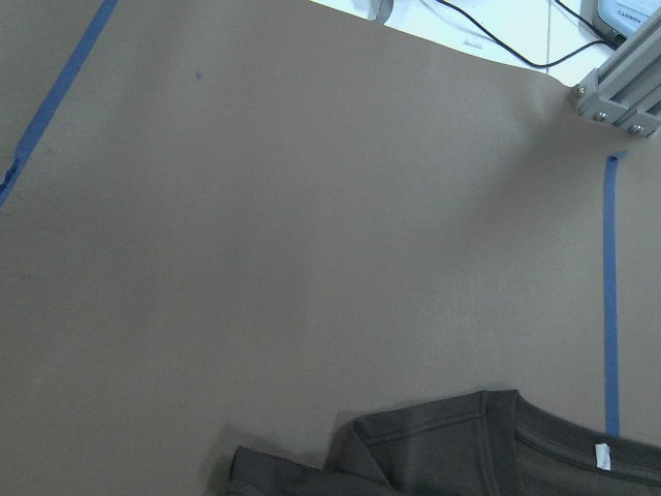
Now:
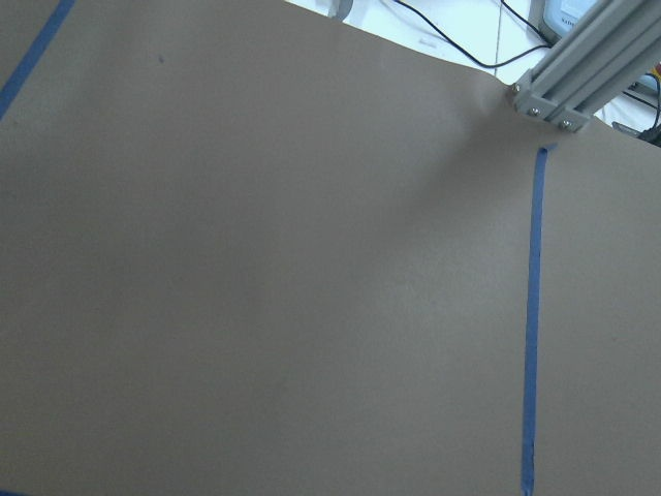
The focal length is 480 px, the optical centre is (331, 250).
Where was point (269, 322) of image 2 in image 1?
[320, 359]
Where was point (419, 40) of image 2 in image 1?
[464, 41]
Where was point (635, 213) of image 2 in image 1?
out of view
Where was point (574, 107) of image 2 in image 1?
[647, 110]
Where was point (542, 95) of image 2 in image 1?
[611, 97]
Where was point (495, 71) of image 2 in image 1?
[547, 71]
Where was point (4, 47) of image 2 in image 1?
[37, 69]
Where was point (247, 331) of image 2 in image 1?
[296, 369]
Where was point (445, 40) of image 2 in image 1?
[492, 40]
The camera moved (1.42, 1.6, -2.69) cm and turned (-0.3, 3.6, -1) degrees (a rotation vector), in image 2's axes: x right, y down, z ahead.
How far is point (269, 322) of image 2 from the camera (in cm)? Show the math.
In image 1: (320, 359)
Lens distortion: small
Corrected for the turn = (320, 359) rotated by (0.3, -3.6, 1) degrees = (288, 356)
Disparity in y = 356 - 322 = 34 px
Pixels from centre = 356 - 250 = 106 px
Depth = (focal length * move down - pixels from centre * move ahead) / disparity = (480 * 1.6 - 106 * (-2.69)) / 34 = (768 - (-285.14)) / 34 = 1053.14 / 34 = 31.0 cm
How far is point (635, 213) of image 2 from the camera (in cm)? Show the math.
In image 1: out of view, so can't triangulate
Depth: about 42.9 cm
